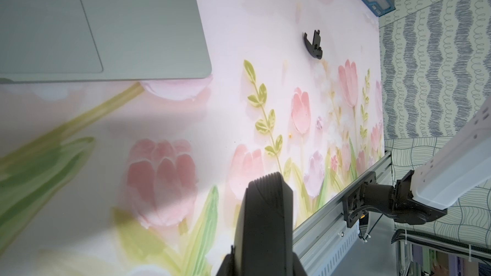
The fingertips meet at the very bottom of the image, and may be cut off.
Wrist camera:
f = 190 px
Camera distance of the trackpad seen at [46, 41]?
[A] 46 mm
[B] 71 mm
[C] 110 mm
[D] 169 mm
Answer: C
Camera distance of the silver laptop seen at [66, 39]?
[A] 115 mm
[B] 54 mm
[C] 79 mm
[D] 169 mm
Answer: A
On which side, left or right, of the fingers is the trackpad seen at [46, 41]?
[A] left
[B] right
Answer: A
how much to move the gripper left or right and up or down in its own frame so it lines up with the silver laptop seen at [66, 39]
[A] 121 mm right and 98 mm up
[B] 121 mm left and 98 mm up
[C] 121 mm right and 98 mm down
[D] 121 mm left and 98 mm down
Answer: B
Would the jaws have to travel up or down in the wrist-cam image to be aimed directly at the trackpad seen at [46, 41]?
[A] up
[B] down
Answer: A
